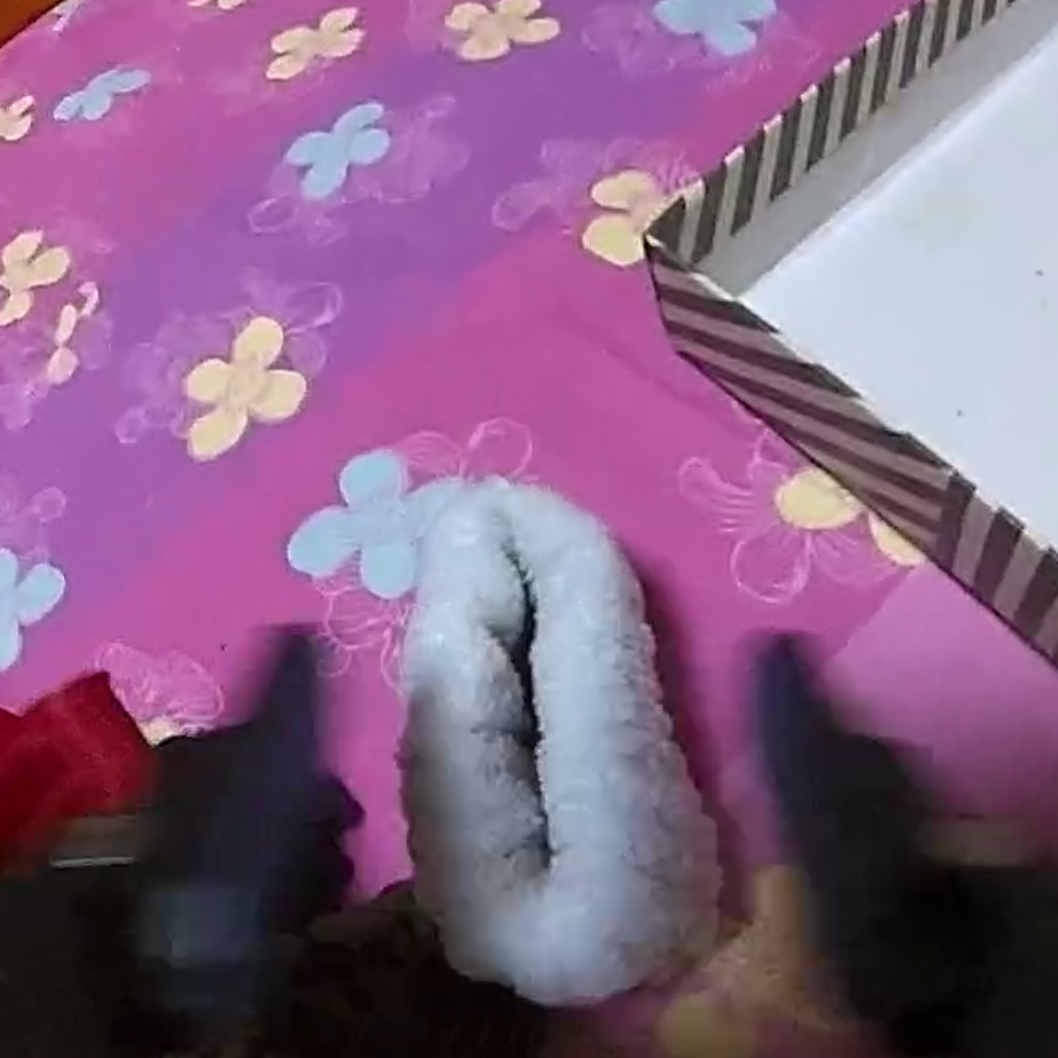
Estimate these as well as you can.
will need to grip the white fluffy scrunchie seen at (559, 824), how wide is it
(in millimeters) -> 40 millimeters
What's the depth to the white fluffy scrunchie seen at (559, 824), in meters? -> 0.125 meters
